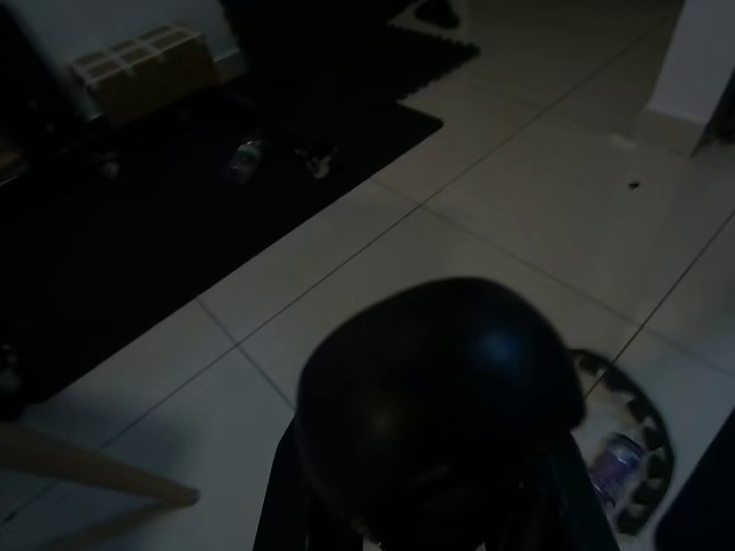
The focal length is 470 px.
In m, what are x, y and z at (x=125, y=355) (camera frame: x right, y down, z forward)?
(-0.534, 0.170, 0.993)

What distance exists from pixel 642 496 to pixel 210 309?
89.3 centimetres

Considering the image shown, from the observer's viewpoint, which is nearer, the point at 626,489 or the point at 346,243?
the point at 626,489

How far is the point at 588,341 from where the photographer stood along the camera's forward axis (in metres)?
0.884

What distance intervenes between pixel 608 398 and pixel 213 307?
828 mm

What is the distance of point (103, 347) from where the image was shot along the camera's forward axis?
102.0cm

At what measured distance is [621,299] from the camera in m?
0.935

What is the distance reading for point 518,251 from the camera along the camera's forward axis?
1.043 metres

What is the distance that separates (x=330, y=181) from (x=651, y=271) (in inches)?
32.43

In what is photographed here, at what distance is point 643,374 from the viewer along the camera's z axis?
829mm

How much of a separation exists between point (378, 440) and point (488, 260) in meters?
1.007

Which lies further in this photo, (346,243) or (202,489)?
(346,243)

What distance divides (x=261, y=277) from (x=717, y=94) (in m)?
1.139

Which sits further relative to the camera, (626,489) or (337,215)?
(337,215)

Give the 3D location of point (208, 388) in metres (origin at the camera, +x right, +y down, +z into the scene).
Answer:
(-0.326, 0.222, 0.916)

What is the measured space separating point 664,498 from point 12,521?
3.511ft

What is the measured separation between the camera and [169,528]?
0.757 meters

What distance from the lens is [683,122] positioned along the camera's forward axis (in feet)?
3.714

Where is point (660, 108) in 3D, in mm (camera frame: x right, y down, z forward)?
(729, -427, 1156)

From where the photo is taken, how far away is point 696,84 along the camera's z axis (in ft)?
3.500

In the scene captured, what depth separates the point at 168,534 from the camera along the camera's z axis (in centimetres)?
75.2
